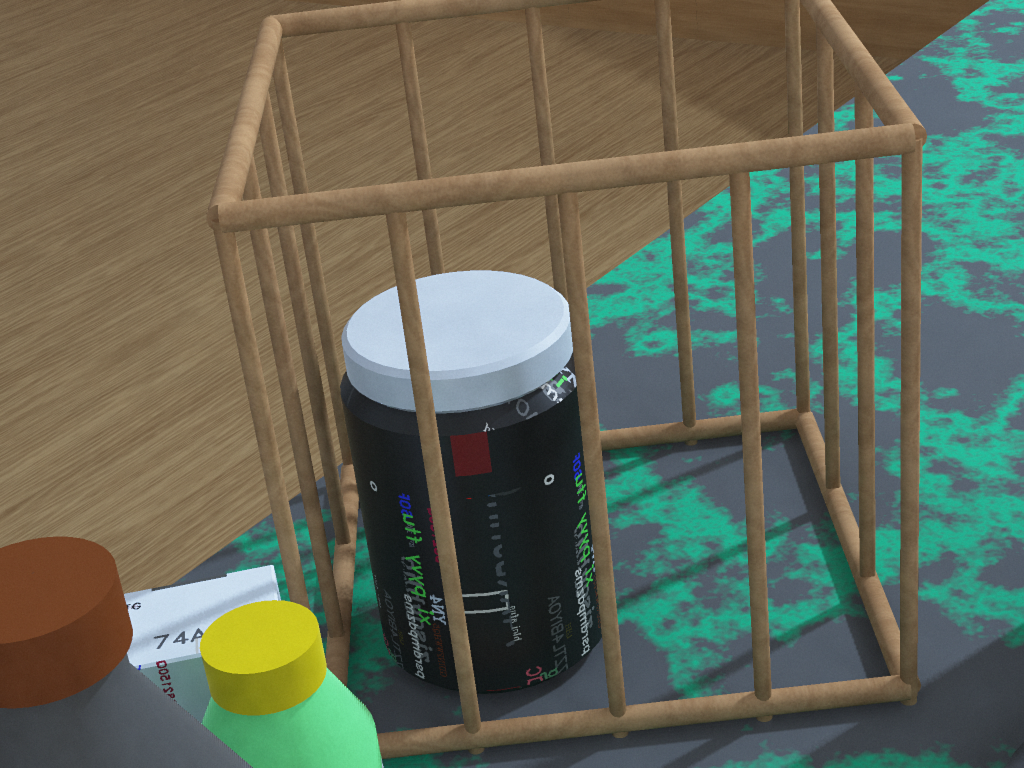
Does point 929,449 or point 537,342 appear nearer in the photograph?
point 537,342

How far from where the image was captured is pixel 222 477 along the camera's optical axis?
8.214 ft

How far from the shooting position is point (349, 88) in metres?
3.984

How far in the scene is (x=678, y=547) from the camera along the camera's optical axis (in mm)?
646

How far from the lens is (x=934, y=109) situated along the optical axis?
3.310 feet

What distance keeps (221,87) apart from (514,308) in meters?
3.670

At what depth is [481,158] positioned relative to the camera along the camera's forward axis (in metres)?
3.506

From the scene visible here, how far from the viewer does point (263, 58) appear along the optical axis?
576 mm

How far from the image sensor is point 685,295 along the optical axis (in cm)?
67.6

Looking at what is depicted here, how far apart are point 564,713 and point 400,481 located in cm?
9.3

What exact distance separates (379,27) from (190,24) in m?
0.564

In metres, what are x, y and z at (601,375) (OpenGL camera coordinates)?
(0.040, 0.004, -0.769)

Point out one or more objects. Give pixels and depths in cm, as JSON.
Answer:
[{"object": "jar", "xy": [488, 478], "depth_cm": 53.4}]

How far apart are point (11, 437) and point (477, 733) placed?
2262 millimetres

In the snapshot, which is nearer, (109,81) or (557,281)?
(557,281)

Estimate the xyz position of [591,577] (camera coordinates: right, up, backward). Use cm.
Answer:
(2.7, -6.5, -57.7)

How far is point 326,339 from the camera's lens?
2.224ft

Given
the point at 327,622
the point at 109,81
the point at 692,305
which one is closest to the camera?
the point at 327,622
